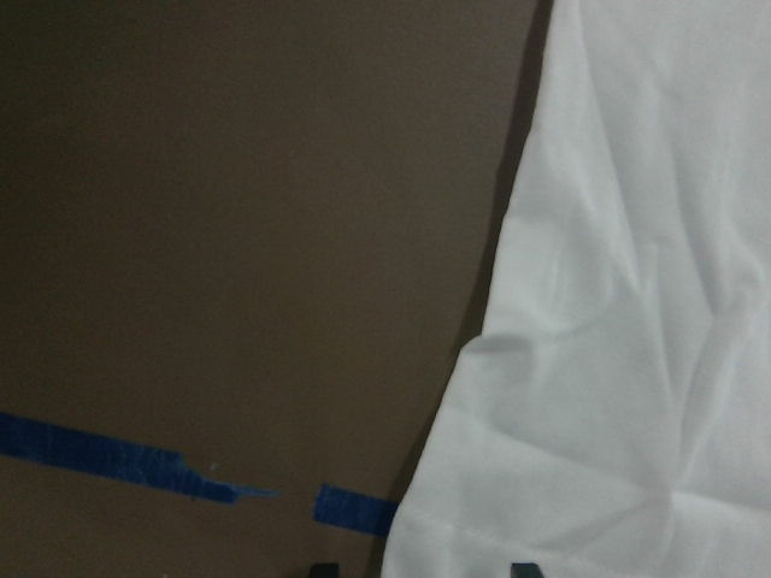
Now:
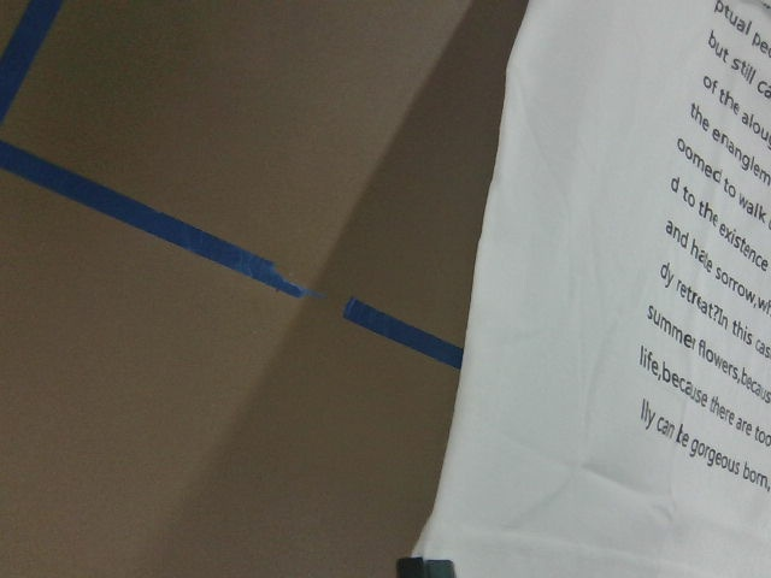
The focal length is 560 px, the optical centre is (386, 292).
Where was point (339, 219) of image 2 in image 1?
[280, 363]
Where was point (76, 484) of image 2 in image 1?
out of view
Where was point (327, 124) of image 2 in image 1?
[236, 213]
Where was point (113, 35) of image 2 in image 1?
out of view
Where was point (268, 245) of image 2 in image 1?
[167, 427]
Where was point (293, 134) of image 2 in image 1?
[181, 239]
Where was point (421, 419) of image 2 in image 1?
out of view
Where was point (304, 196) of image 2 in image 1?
[216, 337]
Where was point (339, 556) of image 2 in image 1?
out of view
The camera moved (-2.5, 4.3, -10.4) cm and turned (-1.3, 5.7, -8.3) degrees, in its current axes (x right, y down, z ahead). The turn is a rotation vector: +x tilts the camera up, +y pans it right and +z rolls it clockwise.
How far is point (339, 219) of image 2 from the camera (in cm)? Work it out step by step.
In image 1: (280, 363)
Lens distortion: small
With the camera's turn undone = (280, 363) rotated by (1.3, -5.7, 8.3) degrees = (213, 331)
Parallax in x = 213 − 339 = -126 px
Pixels from centre = 213 − 386 = -173 px
Depth = (focal length × move right − pixels from centre × move ahead) / parallax = (560 × (-2.5) − (-173) × (-10.4)) / (-126) = (-1400 − 1799.2) / (-126) = -3199.2 / (-126) = 25.4 cm
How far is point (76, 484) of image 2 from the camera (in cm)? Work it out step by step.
In image 1: out of view, so can't triangulate
Estimated depth ≈ 22.2 cm
